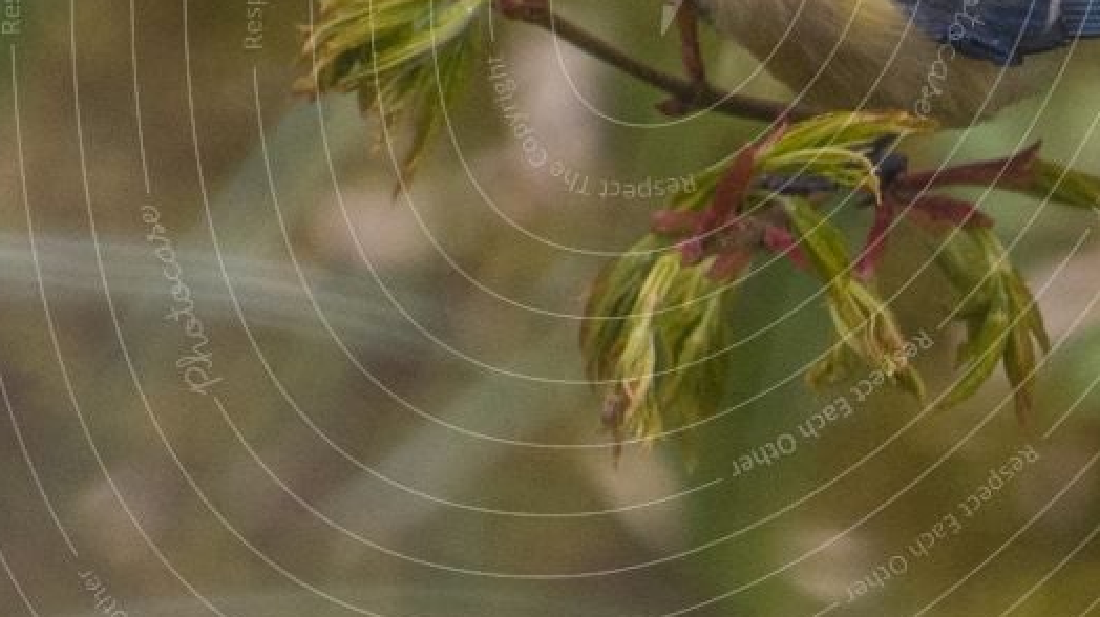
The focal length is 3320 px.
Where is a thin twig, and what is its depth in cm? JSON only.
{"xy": [647, 72], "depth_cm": 42.3}
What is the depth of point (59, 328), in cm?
48.1
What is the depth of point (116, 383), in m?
0.483
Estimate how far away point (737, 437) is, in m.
0.470
